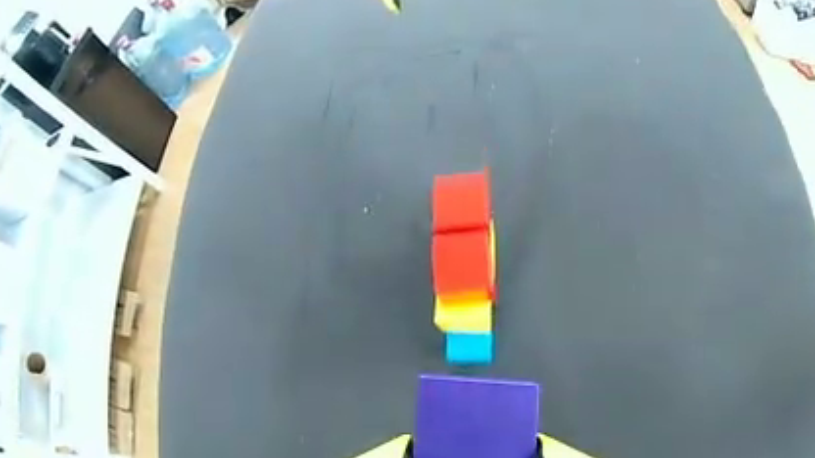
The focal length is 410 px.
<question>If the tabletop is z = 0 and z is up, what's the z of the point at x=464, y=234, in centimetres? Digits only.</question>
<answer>11.8</answer>
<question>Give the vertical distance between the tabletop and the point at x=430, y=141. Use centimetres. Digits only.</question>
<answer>0.0</answer>
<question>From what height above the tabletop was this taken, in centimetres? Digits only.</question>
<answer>31.5</answer>
